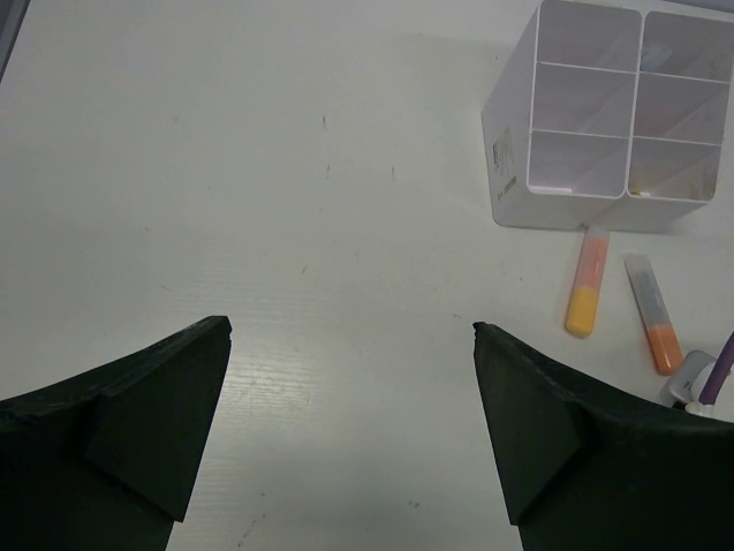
Tell me how far into the scene the spot at pixel 205,512 sits, measured from the camera. I need it in millimetres. Digits only.
=> 329
Tell me the distance from the viewpoint to the spot at pixel 293,272. I need it in millimetres. Digits only.
=> 397
is the spot at pixel 522,452 further away than 200 millimetres from cam
=> No
What depth does the camera see the spot at pixel 74,485 at (millimetres)? Digits only.
=> 72
Identify the one closer to the camera: the spot at pixel 509,500 or the spot at pixel 281,175.
=> spot at pixel 509,500
From the camera, how far is the spot at pixel 579,297 (millimetres)? Digits only.
=> 419
